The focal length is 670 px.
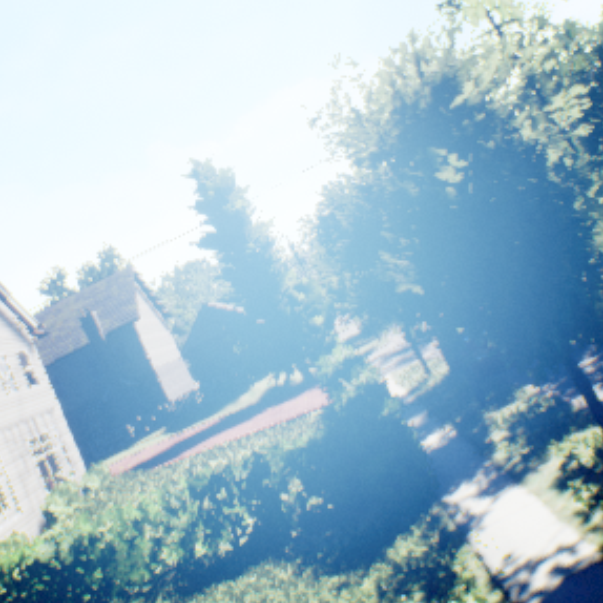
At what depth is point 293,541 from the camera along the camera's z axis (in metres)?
13.5

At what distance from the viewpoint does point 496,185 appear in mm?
7730

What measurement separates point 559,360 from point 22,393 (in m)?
21.0

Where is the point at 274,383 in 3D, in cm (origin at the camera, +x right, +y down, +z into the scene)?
(-189, 459, 4201)

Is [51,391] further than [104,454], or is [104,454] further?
[104,454]

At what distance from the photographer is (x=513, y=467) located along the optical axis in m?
12.3

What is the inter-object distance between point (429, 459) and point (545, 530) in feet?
13.5

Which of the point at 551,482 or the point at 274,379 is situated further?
the point at 274,379

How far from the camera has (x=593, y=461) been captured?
1073cm

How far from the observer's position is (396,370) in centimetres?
2843

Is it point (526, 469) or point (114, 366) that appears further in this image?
point (114, 366)

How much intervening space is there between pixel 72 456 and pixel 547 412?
19.2 meters

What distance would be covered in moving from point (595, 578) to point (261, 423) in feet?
74.9

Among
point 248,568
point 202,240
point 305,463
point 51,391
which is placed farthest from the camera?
point 202,240

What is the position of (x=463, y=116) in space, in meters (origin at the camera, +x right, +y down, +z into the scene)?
(2.08, -2.46, 8.76)

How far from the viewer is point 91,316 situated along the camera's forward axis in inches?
1773

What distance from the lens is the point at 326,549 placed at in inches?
483

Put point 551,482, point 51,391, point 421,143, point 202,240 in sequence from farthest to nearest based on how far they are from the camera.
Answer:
point 202,240
point 51,391
point 551,482
point 421,143

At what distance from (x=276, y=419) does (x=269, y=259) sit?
11.9 meters

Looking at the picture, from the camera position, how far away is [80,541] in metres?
14.0

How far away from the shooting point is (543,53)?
27.9ft

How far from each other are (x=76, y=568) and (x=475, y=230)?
10350 millimetres

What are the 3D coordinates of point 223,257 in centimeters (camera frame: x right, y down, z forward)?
(-489, -288, 4077)
